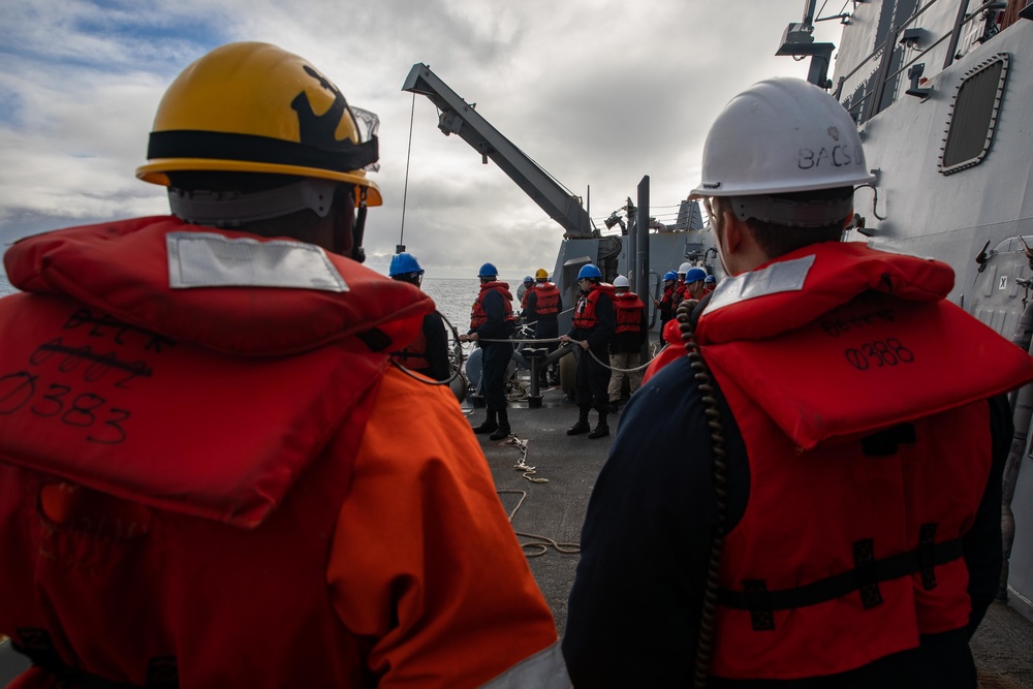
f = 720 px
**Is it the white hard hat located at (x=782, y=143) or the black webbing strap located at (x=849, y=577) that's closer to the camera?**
The black webbing strap, by the look of it.

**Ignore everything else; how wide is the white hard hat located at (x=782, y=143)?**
Around 248 mm across.

